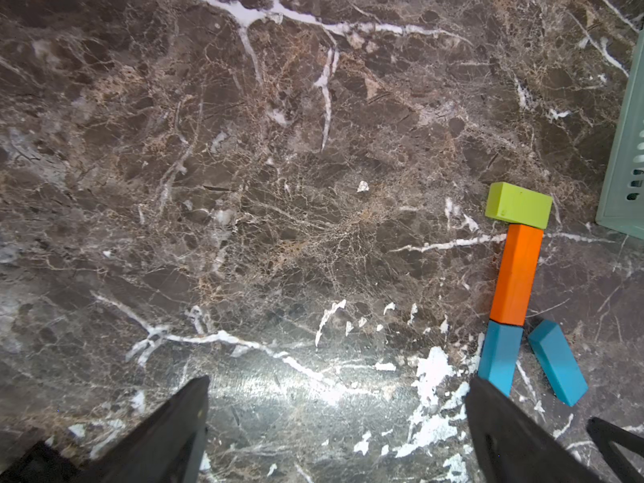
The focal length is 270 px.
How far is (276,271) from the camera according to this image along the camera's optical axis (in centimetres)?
21.5

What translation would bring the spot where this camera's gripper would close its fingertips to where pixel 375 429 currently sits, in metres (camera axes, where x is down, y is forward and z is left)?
(0.111, 0.150, -0.044)

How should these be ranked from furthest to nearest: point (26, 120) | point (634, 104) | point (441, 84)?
1. point (634, 104)
2. point (441, 84)
3. point (26, 120)

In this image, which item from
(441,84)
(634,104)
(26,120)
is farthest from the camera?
(634,104)

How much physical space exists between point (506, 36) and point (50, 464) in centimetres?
47.4

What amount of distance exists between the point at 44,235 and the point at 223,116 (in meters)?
0.134

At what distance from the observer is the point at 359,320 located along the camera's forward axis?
233 millimetres

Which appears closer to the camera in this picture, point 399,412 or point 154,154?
point 154,154

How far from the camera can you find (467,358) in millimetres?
259

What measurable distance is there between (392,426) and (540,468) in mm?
214

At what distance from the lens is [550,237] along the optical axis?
0.268 meters

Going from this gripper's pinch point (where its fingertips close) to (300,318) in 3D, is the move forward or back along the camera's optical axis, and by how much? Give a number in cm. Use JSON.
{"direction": "forward", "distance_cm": 12.7}

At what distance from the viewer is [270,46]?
0.656 feet

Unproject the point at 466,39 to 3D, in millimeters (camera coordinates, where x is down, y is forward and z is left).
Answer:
(-167, 231, -128)

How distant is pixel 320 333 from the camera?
0.226 meters

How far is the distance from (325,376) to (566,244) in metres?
0.282

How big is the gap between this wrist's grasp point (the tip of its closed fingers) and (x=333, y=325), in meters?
0.134

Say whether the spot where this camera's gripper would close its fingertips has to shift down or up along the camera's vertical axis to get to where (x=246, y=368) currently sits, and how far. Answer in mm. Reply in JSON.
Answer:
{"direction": "down", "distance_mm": 43}

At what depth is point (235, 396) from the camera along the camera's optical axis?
21.7 cm

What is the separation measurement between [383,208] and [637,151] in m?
0.277

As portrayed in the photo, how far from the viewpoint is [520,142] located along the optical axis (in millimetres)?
251

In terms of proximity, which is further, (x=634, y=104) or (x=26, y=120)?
(x=634, y=104)

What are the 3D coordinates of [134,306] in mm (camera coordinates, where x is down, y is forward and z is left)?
(43, 198, 130)

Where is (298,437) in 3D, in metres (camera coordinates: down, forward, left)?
(0.155, 0.231, 0.019)

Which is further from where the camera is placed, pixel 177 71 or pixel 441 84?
pixel 441 84

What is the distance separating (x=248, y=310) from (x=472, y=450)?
26.8cm

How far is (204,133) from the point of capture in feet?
0.644
